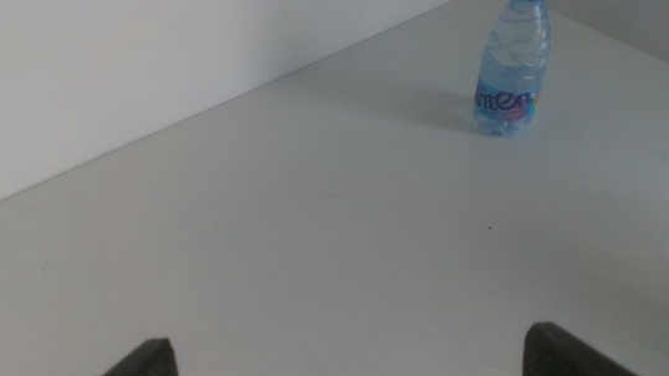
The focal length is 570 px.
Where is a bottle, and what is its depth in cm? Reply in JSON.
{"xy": [513, 75], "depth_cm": 54.7}
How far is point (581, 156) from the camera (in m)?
0.582
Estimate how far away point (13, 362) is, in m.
0.455
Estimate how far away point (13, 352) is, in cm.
46.2
